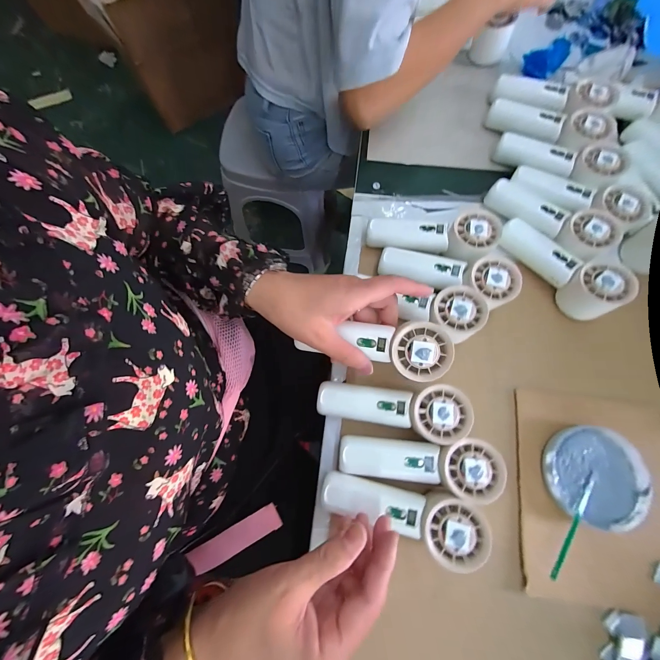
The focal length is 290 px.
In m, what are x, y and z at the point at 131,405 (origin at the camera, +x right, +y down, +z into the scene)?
(-0.132, 0.050, 0.193)

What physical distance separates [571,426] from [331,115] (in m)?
0.596

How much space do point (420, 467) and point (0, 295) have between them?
0.329m

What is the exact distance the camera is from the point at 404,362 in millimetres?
291

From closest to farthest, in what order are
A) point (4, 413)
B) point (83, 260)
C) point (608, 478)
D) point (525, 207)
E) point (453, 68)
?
point (4, 413), point (83, 260), point (608, 478), point (525, 207), point (453, 68)

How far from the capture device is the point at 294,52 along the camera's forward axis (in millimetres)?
463

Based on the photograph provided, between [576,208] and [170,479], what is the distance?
520 millimetres

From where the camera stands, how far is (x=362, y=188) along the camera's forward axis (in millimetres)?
424

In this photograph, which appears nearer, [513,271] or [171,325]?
[171,325]

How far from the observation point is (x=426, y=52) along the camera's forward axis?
360 millimetres

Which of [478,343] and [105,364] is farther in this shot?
[478,343]

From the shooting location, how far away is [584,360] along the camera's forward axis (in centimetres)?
33.7

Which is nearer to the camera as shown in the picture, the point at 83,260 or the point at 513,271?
the point at 83,260

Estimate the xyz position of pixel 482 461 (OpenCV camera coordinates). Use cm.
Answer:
(14.7, 12.7, 28.1)

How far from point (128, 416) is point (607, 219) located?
0.530 m

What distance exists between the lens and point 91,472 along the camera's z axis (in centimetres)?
16.9

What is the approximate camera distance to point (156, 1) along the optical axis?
1.013 m

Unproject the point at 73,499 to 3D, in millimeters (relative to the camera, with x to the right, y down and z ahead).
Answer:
(-149, 99, 169)

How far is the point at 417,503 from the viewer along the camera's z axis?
28.7 cm

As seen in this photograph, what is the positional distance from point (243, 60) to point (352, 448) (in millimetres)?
686

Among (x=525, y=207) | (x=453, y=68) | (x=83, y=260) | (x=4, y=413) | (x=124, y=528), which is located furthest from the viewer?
(x=453, y=68)

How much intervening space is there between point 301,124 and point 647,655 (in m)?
0.856

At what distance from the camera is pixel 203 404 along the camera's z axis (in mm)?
232
